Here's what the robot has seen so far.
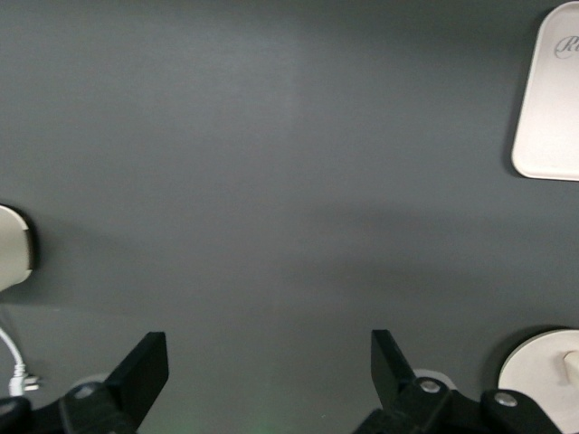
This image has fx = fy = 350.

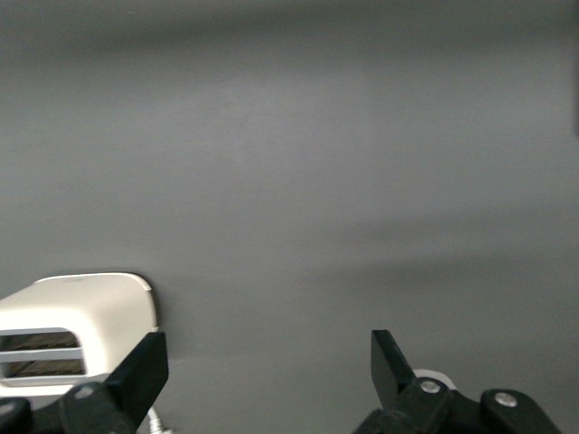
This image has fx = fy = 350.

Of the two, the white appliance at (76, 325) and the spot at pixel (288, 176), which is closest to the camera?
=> the white appliance at (76, 325)
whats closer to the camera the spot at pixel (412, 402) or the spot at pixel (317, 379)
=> the spot at pixel (412, 402)
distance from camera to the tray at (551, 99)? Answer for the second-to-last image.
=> roughly 46.9cm
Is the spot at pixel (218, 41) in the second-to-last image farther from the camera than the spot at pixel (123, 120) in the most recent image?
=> nope
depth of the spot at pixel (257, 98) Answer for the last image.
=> roughly 54.9cm
